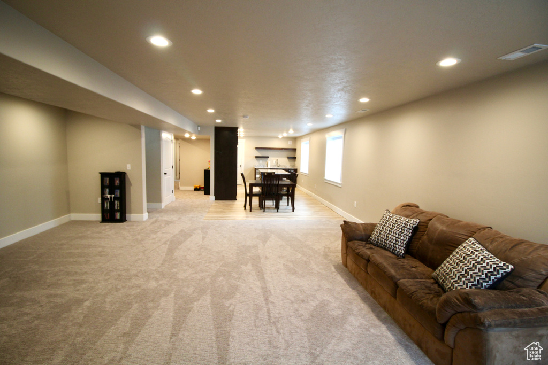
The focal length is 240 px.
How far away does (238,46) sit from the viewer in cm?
195

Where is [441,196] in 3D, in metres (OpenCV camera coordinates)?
(2.16, 0.19, 3.13)

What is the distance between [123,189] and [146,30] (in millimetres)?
4214

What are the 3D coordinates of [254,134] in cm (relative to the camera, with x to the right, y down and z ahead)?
(-81, -197, 1009)

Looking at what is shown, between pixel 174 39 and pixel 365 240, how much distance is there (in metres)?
2.98

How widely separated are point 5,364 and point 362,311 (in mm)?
2787

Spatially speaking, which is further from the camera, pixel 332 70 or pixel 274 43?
pixel 332 70

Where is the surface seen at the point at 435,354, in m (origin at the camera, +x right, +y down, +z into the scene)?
(1.16, 1.23, 1.74)

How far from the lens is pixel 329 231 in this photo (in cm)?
489

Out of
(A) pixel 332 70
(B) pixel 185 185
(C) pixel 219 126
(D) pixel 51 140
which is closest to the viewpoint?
(A) pixel 332 70

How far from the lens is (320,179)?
793 cm

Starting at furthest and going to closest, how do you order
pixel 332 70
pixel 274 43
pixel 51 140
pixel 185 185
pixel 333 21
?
pixel 185 185
pixel 51 140
pixel 332 70
pixel 274 43
pixel 333 21

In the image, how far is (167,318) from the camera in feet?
7.16

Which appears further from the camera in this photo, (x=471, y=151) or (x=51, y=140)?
(x=51, y=140)

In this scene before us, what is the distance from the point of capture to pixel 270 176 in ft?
20.6

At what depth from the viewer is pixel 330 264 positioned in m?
3.38

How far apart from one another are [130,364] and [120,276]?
4.70ft

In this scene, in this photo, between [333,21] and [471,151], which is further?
[471,151]

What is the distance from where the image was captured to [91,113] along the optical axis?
368 cm

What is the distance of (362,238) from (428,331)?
141 centimetres

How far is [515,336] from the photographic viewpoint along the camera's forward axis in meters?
1.46

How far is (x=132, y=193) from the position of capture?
5238 mm

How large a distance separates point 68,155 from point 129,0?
16.0ft
